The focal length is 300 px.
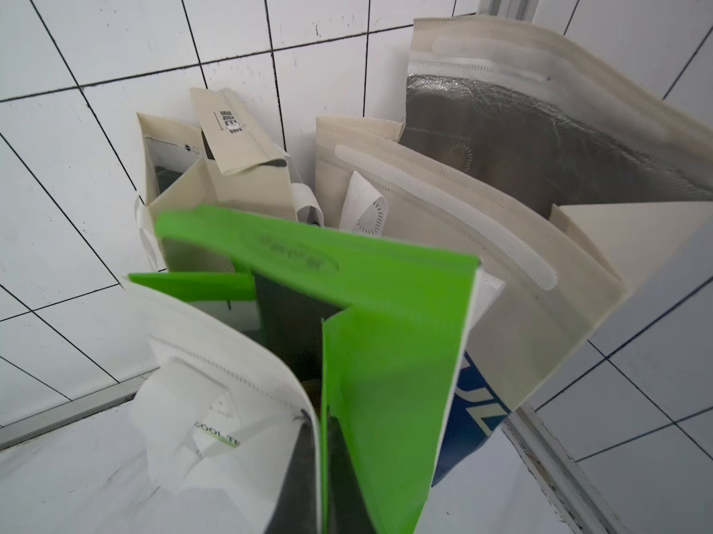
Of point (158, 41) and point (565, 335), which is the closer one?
point (565, 335)

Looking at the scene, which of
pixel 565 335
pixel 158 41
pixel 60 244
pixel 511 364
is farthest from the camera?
pixel 60 244

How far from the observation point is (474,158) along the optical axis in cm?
23.3

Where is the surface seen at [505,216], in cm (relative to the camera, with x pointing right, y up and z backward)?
(7.2, 2.3, -15.7)

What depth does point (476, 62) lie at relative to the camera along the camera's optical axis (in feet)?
0.70

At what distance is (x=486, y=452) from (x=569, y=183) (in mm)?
262

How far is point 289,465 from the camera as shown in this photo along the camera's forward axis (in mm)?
72

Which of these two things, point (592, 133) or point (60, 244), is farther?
point (60, 244)

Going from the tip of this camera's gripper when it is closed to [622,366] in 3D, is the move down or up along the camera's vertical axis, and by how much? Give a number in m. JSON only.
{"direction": "down", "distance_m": 0.028}

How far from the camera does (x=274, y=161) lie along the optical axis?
15.2cm

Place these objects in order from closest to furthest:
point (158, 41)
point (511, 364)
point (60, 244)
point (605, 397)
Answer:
1. point (511, 364)
2. point (158, 41)
3. point (60, 244)
4. point (605, 397)

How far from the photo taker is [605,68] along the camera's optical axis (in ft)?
0.52

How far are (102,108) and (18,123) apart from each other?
0.05 m

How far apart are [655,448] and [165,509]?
17.40 inches

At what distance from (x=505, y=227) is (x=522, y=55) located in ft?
0.35

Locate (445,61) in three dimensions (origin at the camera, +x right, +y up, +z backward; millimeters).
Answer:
(63, 139, -226)

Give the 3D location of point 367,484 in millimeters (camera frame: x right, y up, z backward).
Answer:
(3, -75, -111)

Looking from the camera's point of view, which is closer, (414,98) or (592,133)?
(592,133)

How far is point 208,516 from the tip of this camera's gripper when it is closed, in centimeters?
28.5

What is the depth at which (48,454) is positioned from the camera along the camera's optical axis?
297 mm

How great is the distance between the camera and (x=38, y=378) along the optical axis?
0.972 feet

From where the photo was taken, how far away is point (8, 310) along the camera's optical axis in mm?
239

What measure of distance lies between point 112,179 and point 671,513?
53.5 cm

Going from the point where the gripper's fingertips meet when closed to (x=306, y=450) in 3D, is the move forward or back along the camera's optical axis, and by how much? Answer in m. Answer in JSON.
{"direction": "back", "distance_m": 0.018}

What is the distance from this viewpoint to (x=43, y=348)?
0.916 ft

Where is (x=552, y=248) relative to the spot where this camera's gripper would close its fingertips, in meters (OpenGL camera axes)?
(0.095, 0.058, -0.047)

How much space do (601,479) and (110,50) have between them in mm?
544
